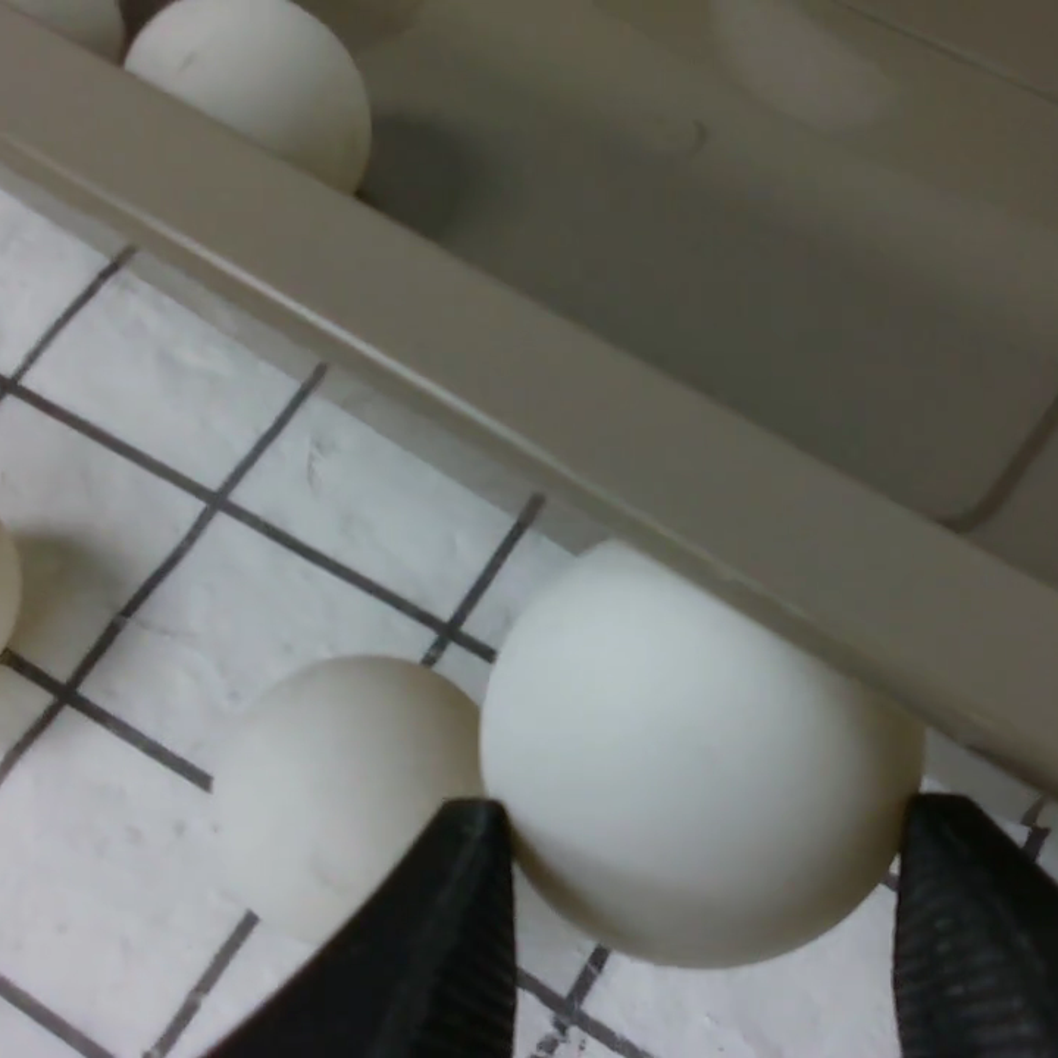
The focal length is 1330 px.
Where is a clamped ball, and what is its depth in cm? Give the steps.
Position in the image: (706, 750)
Edges: (491, 670), (868, 894)
Apparent span = sqrt((868 - 491)**2 + (894 - 670)**2) = 439 px
Physical span ~ 3.8 cm
Distance from the camera = focal length * physical span / apparent span = 1330 * 3.8 / 439 = 11.5 cm
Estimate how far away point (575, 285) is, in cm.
24.5
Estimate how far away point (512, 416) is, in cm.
12.7
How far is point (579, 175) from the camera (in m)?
0.256
